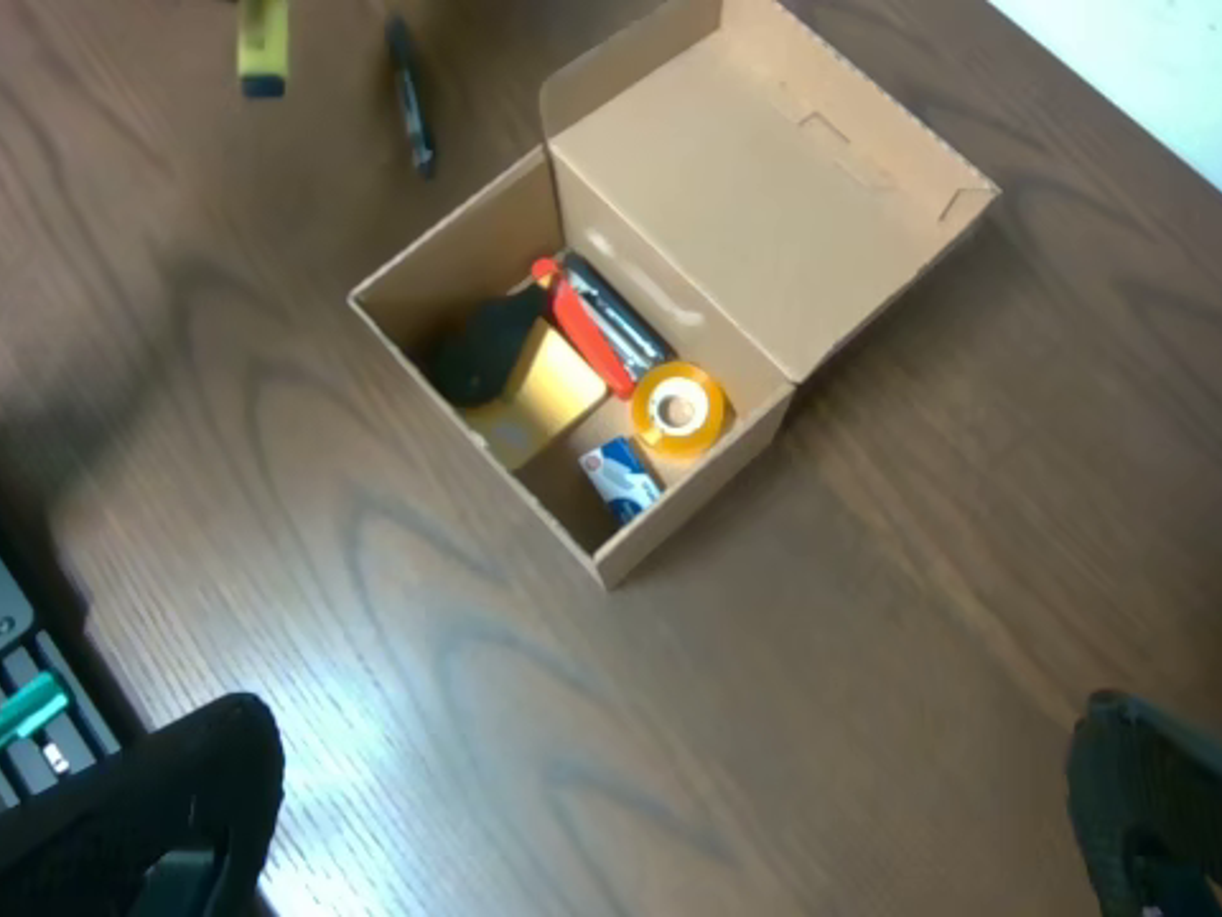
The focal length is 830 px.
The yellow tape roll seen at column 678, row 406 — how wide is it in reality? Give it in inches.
It measures about 2 inches.

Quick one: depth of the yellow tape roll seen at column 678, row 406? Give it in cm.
50 centimeters or so.

